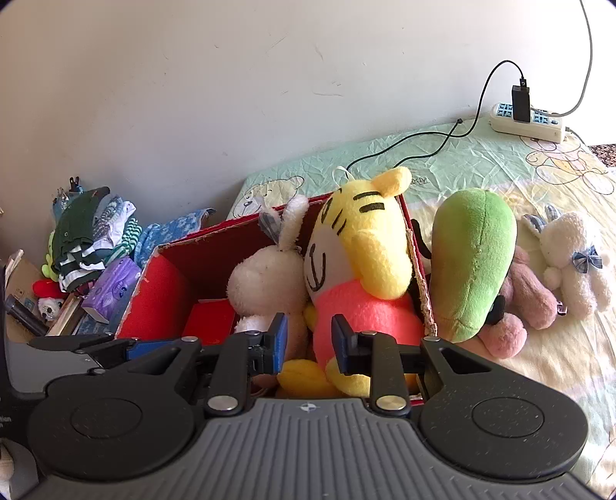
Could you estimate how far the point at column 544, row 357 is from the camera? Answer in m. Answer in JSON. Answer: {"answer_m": 0.192}
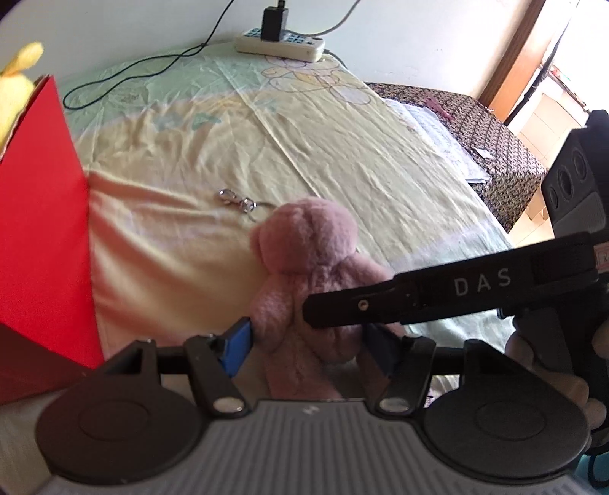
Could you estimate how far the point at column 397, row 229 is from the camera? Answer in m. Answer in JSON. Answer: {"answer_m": 0.254}
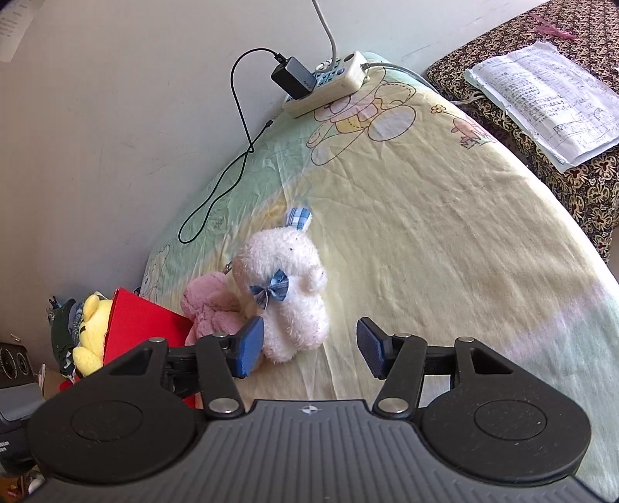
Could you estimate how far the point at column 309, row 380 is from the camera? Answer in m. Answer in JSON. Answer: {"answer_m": 0.225}
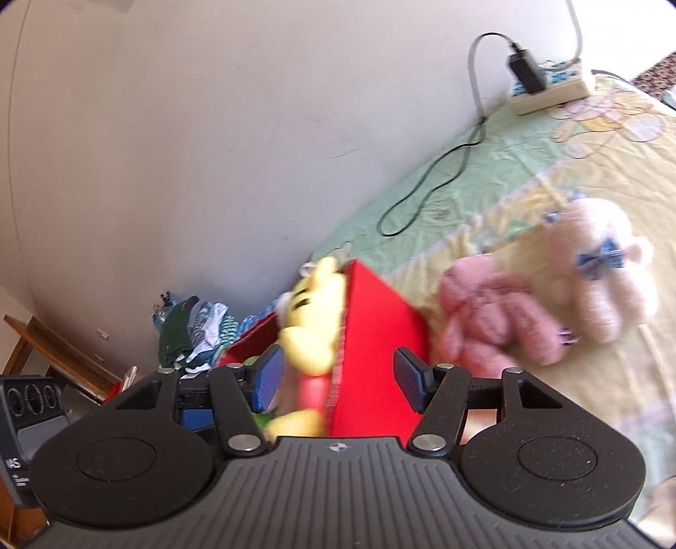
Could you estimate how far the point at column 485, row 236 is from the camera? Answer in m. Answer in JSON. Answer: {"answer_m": 0.364}
